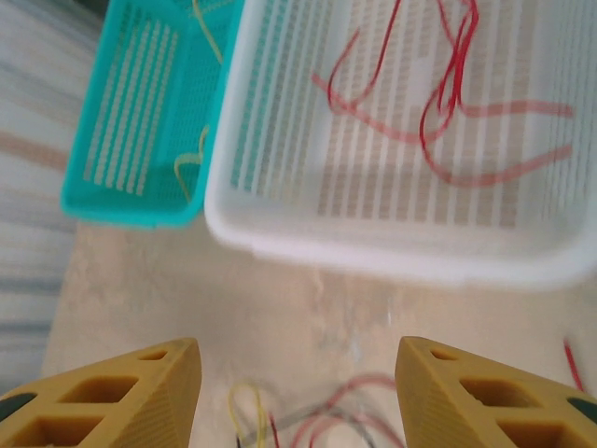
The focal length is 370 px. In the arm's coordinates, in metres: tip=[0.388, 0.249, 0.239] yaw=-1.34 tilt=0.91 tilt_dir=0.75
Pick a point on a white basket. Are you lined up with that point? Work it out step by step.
White basket: at (310, 187)
Going straight down, the gripper lands at: (460, 338)
Gap right in the image ≈ -0.121 m
Gap up in the image ≈ 0.142 m
Image right, in the arm's axes = (cos(yaw), sin(yaw)) = (cos(-1.34), sin(-1.34)) = (0.229, -0.973)
Image up, in the arm's axes = (-sin(yaw), cos(yaw)) = (0.973, 0.229)
Move = gap right × image right + gap up × image up = -0.121 × (0.229, -0.973) + 0.142 × (0.973, 0.229) = (0.110, 0.150) m
Target = tip + move = (0.388, 0.249) + (0.110, 0.150) = (0.498, 0.399) m
Length of the move = √(0.110² + 0.150²) = 0.186 m
Lined up (within 0.02 m)? 0.186 ≥ 0.02, so no
